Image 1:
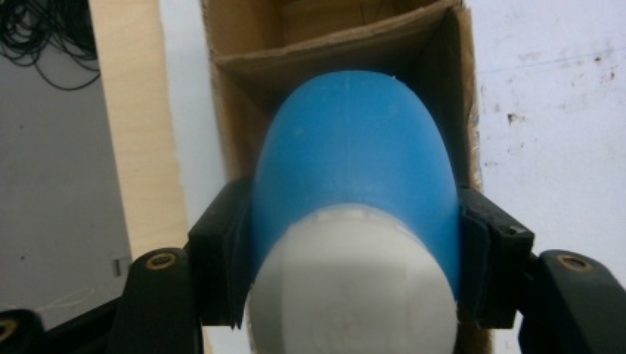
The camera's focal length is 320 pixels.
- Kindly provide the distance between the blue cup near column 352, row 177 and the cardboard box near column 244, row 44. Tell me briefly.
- approx 0.13 m
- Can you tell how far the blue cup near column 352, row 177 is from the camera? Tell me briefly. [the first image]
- Approximately 0.07 m.
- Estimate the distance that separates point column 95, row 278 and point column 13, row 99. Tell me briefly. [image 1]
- Somewhere around 0.70 m.
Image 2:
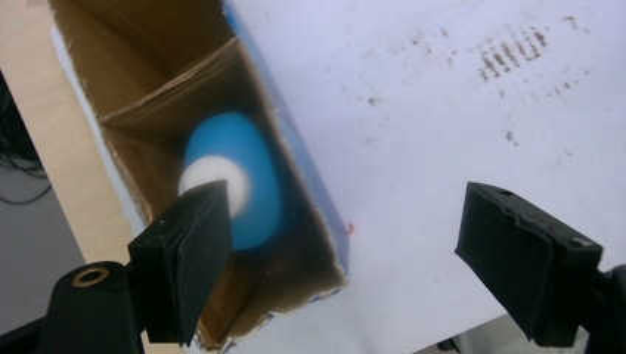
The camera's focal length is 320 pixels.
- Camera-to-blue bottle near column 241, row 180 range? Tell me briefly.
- It's roughly 0.16 m from the lens.
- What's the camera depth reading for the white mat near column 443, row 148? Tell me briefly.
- It's about 0.33 m away.
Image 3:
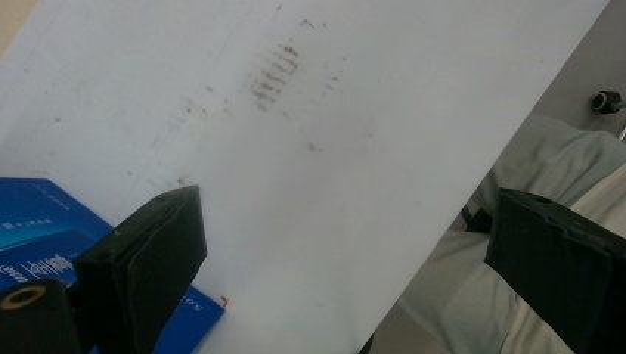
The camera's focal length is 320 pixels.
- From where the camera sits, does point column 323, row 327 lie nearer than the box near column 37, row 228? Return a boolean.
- false
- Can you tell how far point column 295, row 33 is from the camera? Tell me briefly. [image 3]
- Estimated at 0.33 m.
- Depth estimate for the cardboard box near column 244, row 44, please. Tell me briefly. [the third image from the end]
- Roughly 0.17 m.
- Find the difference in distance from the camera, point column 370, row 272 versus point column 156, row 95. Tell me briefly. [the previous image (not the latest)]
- Estimated 0.15 m.
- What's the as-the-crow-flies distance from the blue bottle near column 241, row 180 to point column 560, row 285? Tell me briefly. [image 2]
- Roughly 0.13 m in a straight line.
